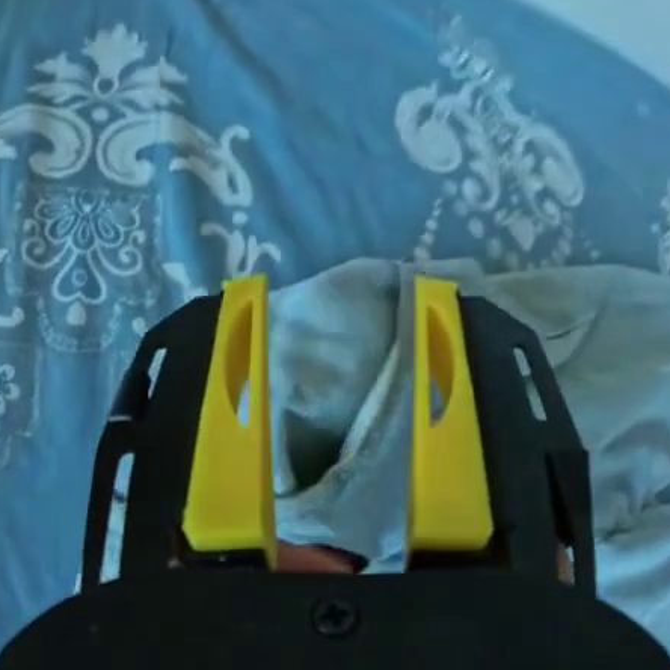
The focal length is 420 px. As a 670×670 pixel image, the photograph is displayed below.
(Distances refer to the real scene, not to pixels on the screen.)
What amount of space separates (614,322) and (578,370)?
115 millimetres

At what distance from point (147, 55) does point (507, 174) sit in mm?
420

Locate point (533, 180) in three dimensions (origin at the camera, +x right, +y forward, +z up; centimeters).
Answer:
(24.6, 46.9, 18.7)

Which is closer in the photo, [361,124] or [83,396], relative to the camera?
[83,396]

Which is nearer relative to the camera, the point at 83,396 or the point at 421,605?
the point at 421,605

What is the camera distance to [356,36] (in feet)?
1.395

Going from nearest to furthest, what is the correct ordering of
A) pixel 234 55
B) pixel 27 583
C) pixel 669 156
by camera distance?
pixel 27 583 → pixel 234 55 → pixel 669 156

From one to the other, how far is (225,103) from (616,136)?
24.25 inches

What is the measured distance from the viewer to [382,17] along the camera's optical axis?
0.445 metres

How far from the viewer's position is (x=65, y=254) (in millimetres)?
289

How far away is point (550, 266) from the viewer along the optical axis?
0.449 metres

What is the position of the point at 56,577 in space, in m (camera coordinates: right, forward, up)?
(-0.198, 0.241, -0.179)

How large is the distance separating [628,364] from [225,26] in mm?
608

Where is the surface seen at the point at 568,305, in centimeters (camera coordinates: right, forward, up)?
(26.0, 43.3, 2.9)

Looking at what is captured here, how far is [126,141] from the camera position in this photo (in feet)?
1.051

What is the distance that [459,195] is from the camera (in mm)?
425

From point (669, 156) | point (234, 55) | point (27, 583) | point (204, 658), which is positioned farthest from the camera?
point (669, 156)

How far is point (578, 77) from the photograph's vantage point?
56.3 cm

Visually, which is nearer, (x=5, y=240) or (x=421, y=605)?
(x=421, y=605)

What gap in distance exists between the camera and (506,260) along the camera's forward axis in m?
0.428

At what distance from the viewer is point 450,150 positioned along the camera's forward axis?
0.433 metres

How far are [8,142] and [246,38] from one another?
0.864 feet

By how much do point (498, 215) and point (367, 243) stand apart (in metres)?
0.172
